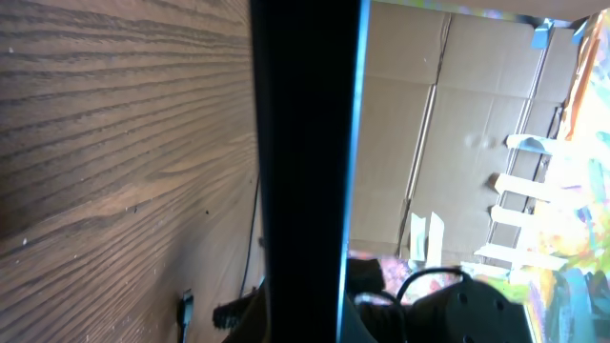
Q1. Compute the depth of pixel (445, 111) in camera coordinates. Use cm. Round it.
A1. 100 centimetres

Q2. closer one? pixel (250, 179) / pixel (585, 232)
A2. pixel (250, 179)

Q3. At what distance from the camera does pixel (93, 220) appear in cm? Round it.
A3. 13 centimetres

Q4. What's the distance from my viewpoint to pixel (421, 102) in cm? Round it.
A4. 100 centimetres

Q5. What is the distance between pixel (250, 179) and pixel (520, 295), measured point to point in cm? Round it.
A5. 122 centimetres

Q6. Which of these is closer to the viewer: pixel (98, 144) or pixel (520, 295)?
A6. pixel (98, 144)

